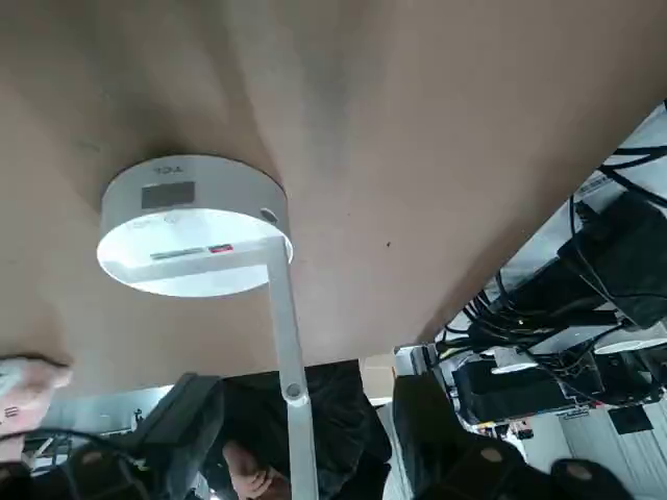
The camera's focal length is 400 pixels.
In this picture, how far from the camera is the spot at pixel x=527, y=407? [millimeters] 4991 millimeters.
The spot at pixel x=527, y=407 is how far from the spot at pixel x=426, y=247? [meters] 5.50 meters.
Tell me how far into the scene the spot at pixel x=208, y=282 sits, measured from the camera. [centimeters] 28 centimeters.
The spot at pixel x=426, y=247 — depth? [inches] 15 inches.
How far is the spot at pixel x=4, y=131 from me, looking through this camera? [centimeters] 19 centimeters.
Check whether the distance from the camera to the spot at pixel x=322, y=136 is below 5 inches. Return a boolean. False
